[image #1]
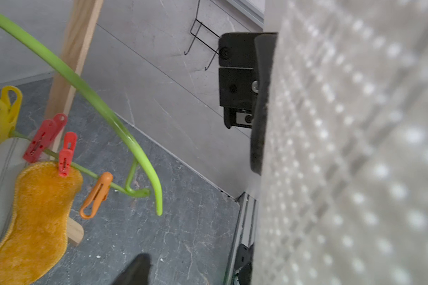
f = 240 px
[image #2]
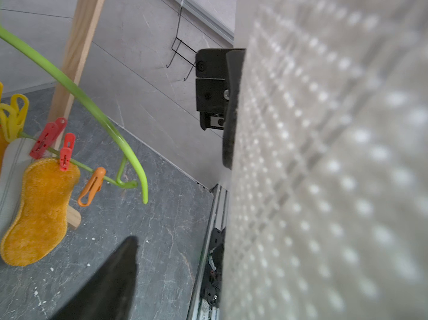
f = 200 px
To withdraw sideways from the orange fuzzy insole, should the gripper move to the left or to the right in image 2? Right.
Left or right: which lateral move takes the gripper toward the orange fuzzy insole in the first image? Left.
